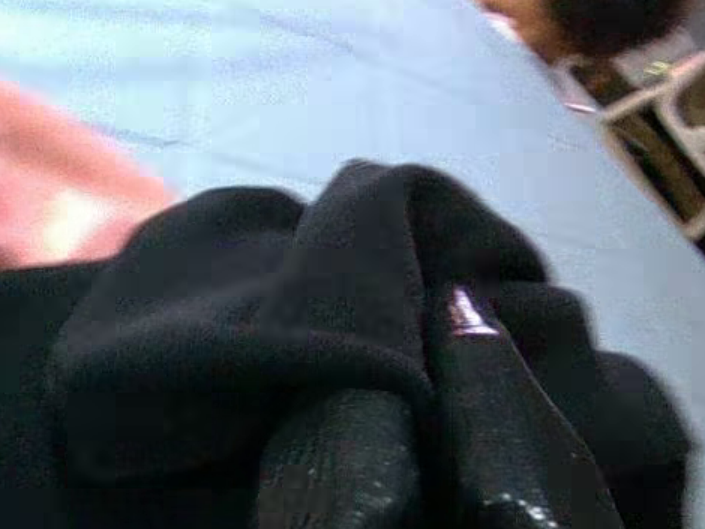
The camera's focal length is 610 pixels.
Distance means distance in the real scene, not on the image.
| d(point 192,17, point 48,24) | 7 cm |
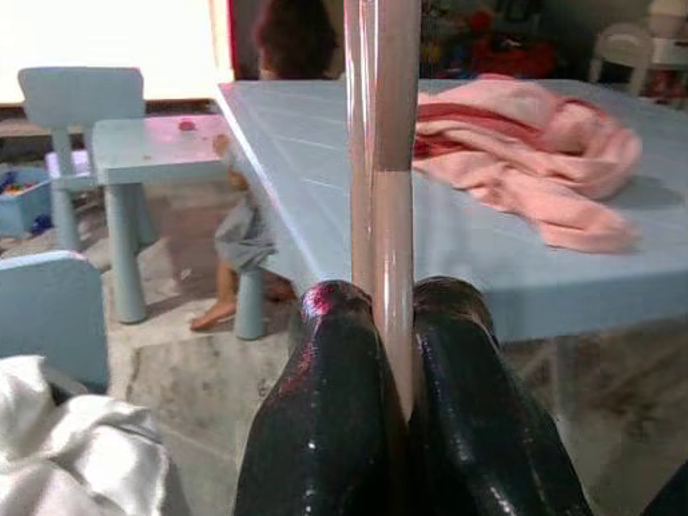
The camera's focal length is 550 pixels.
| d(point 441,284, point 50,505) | 32 cm |
